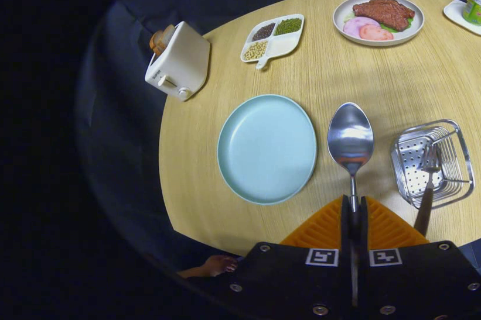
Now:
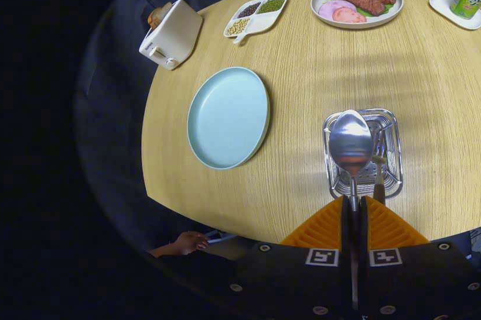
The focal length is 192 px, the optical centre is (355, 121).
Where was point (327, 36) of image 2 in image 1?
[358, 56]
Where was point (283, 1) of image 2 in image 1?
[301, 21]
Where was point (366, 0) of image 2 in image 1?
[388, 15]
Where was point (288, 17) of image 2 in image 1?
[310, 37]
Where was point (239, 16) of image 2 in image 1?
[254, 39]
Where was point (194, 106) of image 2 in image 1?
[222, 139]
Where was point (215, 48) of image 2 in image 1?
[234, 75]
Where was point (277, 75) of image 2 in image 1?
[314, 100]
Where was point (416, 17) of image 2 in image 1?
[436, 29]
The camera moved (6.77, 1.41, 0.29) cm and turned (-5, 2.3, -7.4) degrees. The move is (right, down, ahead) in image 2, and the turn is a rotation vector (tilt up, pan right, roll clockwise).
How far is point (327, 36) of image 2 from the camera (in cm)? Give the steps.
Same point in image 1: (358, 56)
Lens distortion: too large to triangulate
Depth ≈ 34.5 cm
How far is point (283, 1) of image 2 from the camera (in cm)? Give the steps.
Same point in image 1: (301, 21)
Lens distortion: too large to triangulate
Depth ≈ 37.7 cm
